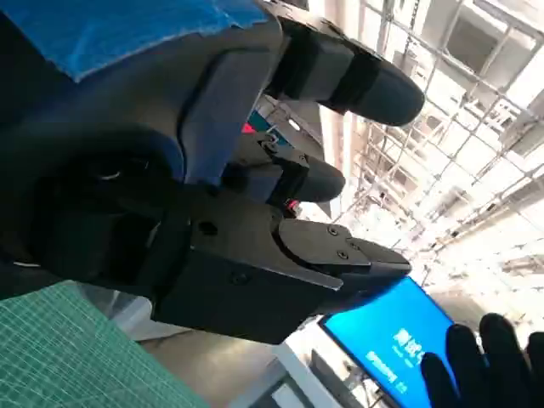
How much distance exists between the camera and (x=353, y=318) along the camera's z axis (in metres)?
1.091

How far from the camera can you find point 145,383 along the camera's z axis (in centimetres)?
40.9

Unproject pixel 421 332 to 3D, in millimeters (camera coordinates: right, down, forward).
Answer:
(509, 429, 1121)

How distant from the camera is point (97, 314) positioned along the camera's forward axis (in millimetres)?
431

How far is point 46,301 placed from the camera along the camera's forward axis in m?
0.368

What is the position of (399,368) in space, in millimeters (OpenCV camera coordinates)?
(413, 523, 1066)

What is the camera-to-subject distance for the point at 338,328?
1076 millimetres

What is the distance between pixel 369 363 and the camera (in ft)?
3.465

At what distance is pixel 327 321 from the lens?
1.076 m

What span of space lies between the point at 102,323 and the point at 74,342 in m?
0.068

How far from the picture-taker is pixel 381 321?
1104 millimetres

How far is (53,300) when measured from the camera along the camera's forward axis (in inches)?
14.90

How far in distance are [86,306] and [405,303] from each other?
1.029 metres

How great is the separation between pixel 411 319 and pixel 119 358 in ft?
3.301

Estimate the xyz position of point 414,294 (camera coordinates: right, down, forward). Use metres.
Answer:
(0.504, 0.310, 1.165)
